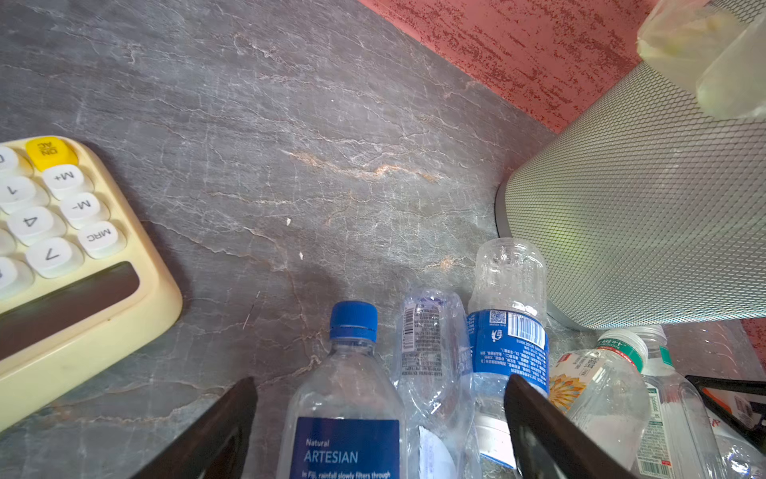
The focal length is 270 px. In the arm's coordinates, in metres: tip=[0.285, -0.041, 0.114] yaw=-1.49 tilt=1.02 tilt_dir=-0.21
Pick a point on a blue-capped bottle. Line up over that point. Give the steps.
Blue-capped bottle: at (344, 434)
Where the gripper would land: (337, 393)
Error right in the picture ≈ 0.002 m
Error up in the picture ≈ -0.015 m
Picture right, in the arm's axes = (cos(yaw), sin(yaw)) = (cos(-1.49), sin(-1.49)) = (0.081, -0.997)
Picture up, in the arm's axes = (-sin(yaw), cos(yaw)) = (0.997, 0.081)
Move = error right × picture right + error up × picture up = 0.002 × (0.081, -0.997) + (-0.015) × (0.997, 0.081) = (-0.015, -0.003) m
Target = tip + move = (0.285, -0.041) + (-0.015, -0.003) = (0.270, -0.044) m
Distance to move = √((-0.015)² + (-0.003)²) = 0.015 m
Lined up already (within 0.02 m)? 0.015 < 0.02, so yes
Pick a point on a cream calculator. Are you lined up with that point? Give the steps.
Cream calculator: at (89, 288)
Where the gripper would land: (337, 393)
Error right in the picture ≈ -0.124 m
Error up in the picture ≈ 0.046 m
Picture right, in the arm's axes = (cos(yaw), sin(yaw)) = (cos(-1.49), sin(-1.49)) = (0.081, -0.997)
Picture up, in the arm's axes = (-sin(yaw), cos(yaw)) = (0.997, 0.081)
Move = error right × picture right + error up × picture up = -0.124 × (0.081, -0.997) + 0.046 × (0.997, 0.081) = (0.036, 0.127) m
Target = tip + move = (0.285, -0.041) + (0.036, 0.127) = (0.321, 0.086) m
Distance to move = √(0.036² + 0.127²) = 0.132 m
Lined up (within 0.02 m)? 0.132 ≥ 0.02, so no
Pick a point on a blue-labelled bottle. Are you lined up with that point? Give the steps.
Blue-labelled bottle: at (506, 305)
Where the gripper would land: (337, 393)
Error right in the picture ≈ 0.138 m
Error up in the picture ≈ 0.056 m
Picture right, in the arm's axes = (cos(yaw), sin(yaw)) = (cos(-1.49), sin(-1.49)) = (0.081, -0.997)
Picture up, in the arm's axes = (-sin(yaw), cos(yaw)) = (0.997, 0.081)
Move = error right × picture right + error up × picture up = 0.138 × (0.081, -0.997) + 0.056 × (0.997, 0.081) = (0.067, -0.133) m
Target = tip + move = (0.285, -0.041) + (0.067, -0.133) = (0.352, -0.174) m
Distance to move = √(0.067² + (-0.133)²) = 0.149 m
Lined up (within 0.02 m)? 0.149 ≥ 0.02, so no
